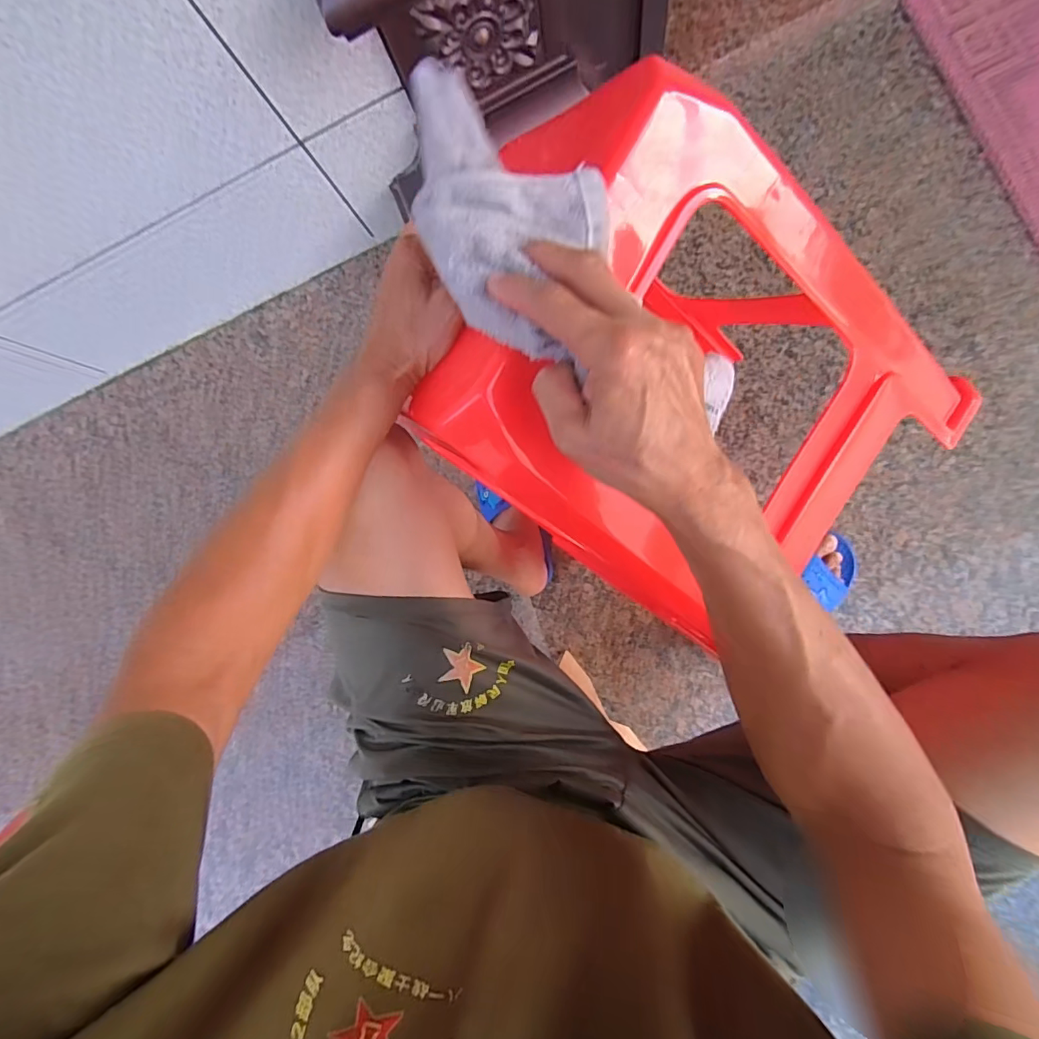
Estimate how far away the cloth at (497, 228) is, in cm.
30.2
